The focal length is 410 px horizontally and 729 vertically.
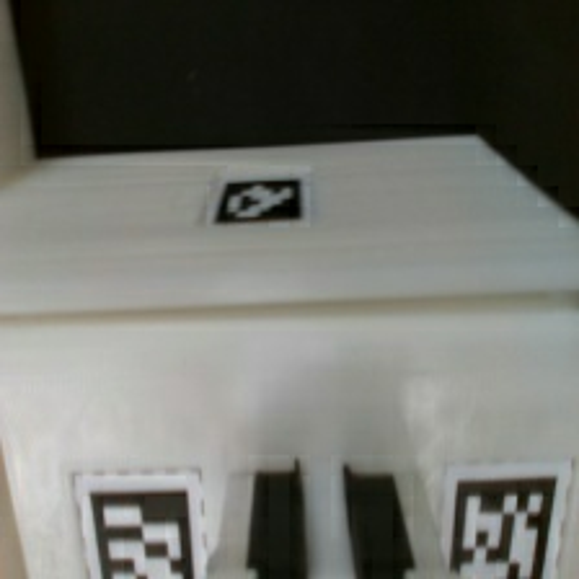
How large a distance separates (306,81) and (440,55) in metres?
0.039

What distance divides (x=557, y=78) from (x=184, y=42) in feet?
0.355

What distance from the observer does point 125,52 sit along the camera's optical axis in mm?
121

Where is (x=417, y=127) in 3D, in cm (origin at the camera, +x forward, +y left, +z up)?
(12.3, -3.7, 2.7)

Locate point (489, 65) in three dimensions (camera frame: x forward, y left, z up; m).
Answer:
(0.118, -0.057, 0.036)

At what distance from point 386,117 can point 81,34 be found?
0.091m

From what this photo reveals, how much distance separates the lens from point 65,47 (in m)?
0.121

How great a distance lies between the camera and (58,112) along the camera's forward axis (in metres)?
0.125

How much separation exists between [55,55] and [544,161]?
0.483 ft

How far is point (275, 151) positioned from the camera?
125 millimetres

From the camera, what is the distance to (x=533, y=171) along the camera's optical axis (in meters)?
0.125

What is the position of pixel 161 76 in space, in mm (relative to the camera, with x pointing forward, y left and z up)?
(122, 39, 35)

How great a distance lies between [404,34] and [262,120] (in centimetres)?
4.3

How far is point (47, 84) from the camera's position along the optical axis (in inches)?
4.84

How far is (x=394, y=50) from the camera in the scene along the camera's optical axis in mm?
118

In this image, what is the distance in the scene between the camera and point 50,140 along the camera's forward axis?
12.7 centimetres

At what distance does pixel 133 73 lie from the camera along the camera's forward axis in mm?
122
